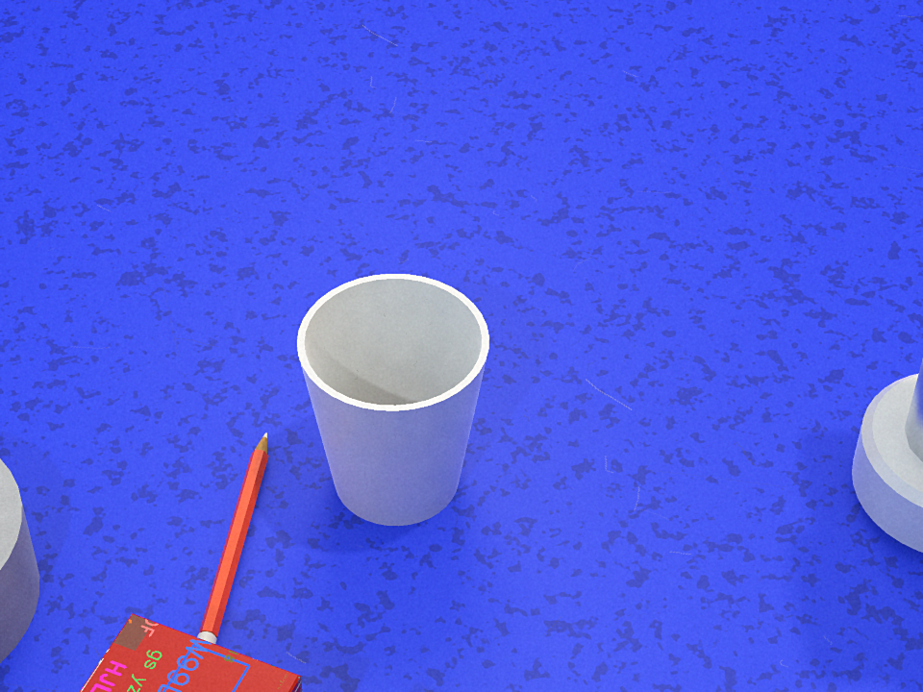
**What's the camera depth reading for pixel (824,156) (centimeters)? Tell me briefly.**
Close to 100.4 centimeters.

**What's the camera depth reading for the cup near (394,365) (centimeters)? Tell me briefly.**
Close to 83.9 centimeters.

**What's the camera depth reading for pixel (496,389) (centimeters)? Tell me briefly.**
Close to 88.5 centimeters.

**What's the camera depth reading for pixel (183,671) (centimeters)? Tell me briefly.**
Close to 68.2 centimeters.

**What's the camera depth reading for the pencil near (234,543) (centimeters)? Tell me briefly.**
Close to 81.1 centimeters.

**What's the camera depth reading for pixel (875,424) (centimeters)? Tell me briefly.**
Close to 82.5 centimeters.

